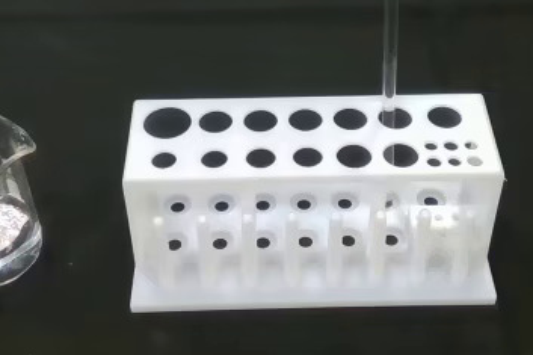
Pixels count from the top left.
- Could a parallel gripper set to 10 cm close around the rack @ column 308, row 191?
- nope
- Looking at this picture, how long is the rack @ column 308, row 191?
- My estimate is 22.7 cm.
